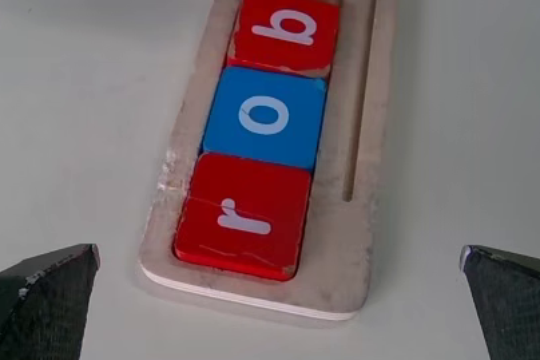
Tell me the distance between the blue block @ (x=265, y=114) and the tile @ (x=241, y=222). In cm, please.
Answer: about 3.4 centimetres
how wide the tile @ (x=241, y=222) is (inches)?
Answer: about 1.2 inches
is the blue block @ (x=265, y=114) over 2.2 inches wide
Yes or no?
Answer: no
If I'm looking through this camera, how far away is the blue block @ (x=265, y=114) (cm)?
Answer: about 14.6 centimetres
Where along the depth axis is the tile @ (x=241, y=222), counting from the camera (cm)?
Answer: about 13.2 centimetres
